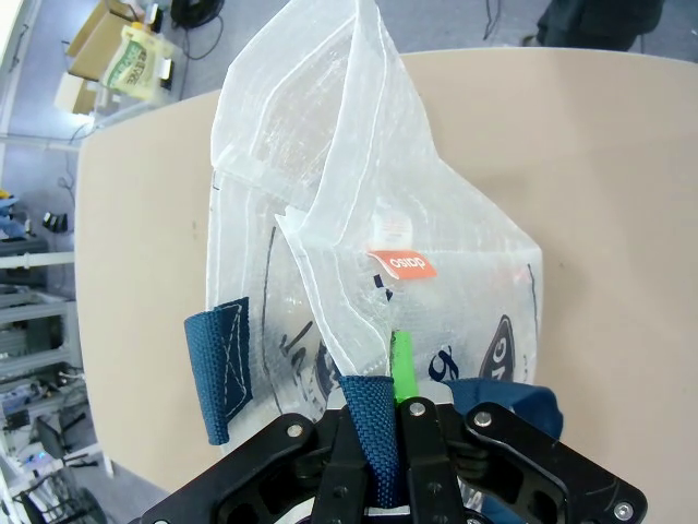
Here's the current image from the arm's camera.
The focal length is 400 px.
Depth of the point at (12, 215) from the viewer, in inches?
80.4in

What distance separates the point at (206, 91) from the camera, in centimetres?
141.1cm

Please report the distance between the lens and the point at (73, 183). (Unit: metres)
1.791m

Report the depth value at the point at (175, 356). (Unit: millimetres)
489mm

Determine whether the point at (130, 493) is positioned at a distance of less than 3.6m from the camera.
yes

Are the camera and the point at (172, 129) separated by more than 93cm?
no

